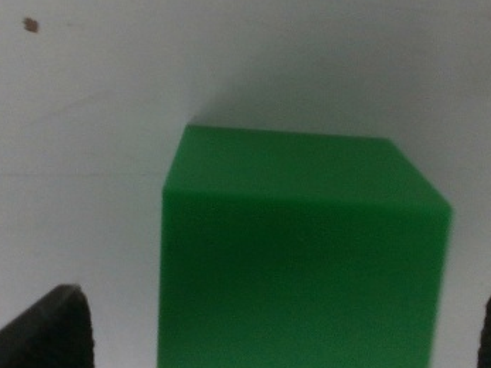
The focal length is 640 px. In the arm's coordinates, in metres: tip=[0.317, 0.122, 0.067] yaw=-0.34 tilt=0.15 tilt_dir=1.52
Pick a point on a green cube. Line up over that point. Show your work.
Green cube: pixel (302, 269)
Where the gripper would land: (287, 325)
Error right in the picture ≈ 0.002 m
Error up in the picture ≈ 0.011 m
Picture right, in the arm's axes = (cos(yaw), sin(yaw)) = (cos(-0.34), sin(-0.34)) = (0.943, -0.333)
Picture up, in the arm's axes = (-sin(yaw), cos(yaw)) = (0.333, 0.943)
Move = error right × picture right + error up × picture up = 0.002 × (0.943, -0.333) + 0.011 × (0.333, 0.943) = (0.006, 0.010) m
Target = tip + move = (0.317, 0.122) + (0.006, 0.010) = (0.323, 0.132) m
Distance to move = √(0.006² + 0.010²) = 0.012 m
Lined up to begin with (within 0.02 m)? 0.012 < 0.02, so yes
